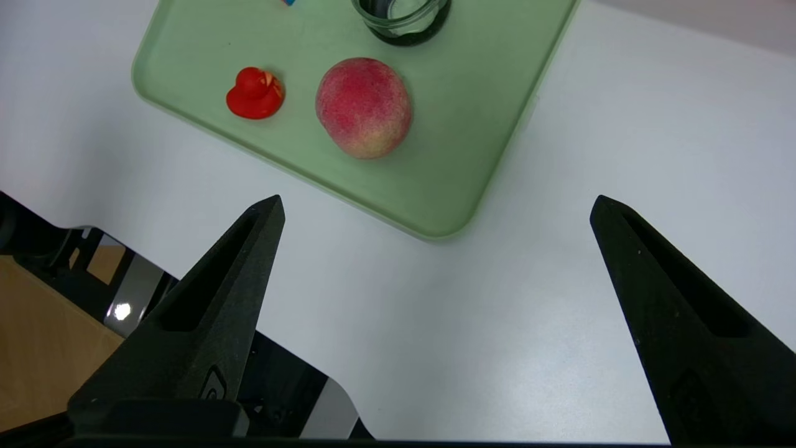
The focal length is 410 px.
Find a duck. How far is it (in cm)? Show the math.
Pixel: (255, 93)
Edges: (244, 118), (268, 72)
Span in pixels = √((268 - 244)² + (118 - 72)²) = 52 px
Actual span ≈ 4.7 cm
Depth = focal length × actual span / span in pixels = 410 × 4.7 / 52 = 37.1 cm
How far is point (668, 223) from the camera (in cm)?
29.0
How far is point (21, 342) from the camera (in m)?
1.463
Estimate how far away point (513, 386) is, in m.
0.306
